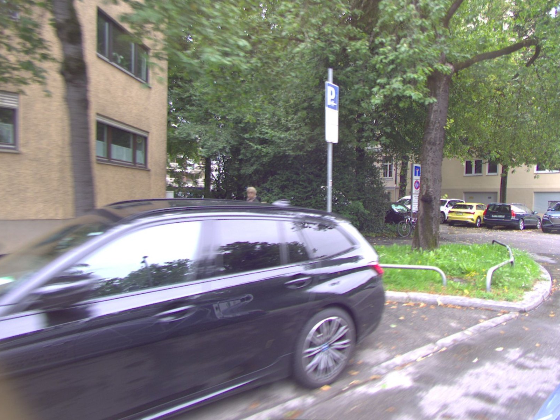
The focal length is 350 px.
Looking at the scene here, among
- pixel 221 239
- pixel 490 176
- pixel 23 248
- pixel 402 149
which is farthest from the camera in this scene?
pixel 490 176

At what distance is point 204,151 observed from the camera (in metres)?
13.6

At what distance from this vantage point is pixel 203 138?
14074 mm

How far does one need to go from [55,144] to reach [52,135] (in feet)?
0.61

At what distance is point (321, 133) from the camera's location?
12185 millimetres

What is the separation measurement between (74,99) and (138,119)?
753 cm

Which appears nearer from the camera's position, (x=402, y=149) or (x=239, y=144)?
(x=239, y=144)

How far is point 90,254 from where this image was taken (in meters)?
3.37

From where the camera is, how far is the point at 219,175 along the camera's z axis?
16.9 meters

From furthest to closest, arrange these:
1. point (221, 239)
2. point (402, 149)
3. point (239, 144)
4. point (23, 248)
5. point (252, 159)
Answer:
point (402, 149) > point (239, 144) > point (252, 159) > point (221, 239) > point (23, 248)

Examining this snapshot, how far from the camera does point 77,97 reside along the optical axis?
4522 mm

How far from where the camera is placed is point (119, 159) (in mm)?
10778

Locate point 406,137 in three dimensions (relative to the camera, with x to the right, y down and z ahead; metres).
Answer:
(5.82, -3.18, 15.62)

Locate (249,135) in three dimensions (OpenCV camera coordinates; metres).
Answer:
(-1.16, -2.73, 13.25)

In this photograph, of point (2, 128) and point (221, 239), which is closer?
point (221, 239)

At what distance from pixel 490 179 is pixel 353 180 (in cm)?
2156

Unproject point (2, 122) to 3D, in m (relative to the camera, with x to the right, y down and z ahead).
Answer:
(-6.16, -1.87, 8.01)

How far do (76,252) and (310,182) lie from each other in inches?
411

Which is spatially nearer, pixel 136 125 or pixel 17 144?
pixel 17 144

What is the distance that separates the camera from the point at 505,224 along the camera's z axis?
21.3 metres

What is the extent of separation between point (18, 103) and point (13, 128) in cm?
56

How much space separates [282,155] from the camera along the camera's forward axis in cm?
1326

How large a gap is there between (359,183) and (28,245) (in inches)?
466
